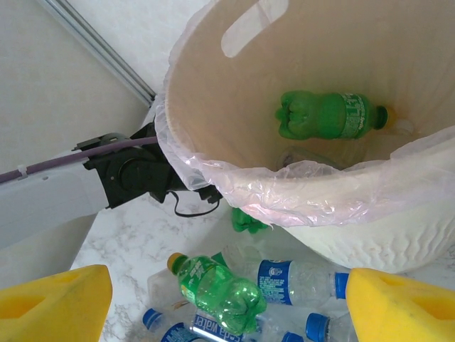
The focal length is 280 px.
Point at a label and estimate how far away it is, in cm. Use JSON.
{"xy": [274, 272], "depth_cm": 36.2}
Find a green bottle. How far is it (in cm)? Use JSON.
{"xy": [332, 115], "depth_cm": 33.9}
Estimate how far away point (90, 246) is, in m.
0.664
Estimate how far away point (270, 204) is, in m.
0.138
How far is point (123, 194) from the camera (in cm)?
29.9
